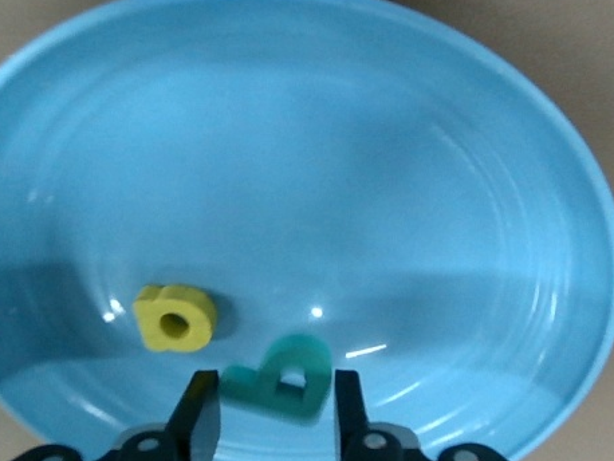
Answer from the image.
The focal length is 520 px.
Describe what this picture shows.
A black gripper reaches into a blue oval basin that holds a yellow piece with a round hole and a teal piece shaped like a letter.
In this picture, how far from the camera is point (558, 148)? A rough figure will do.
0.12 m
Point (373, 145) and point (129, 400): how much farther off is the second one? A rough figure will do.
0.06 m
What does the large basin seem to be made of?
Smooth, glossy plastic
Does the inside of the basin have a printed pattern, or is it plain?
It is plain, with only shiny reflections and shadows on its smooth surface.
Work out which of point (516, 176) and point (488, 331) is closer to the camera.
point (516, 176)
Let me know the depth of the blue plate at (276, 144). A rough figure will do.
0.14 m
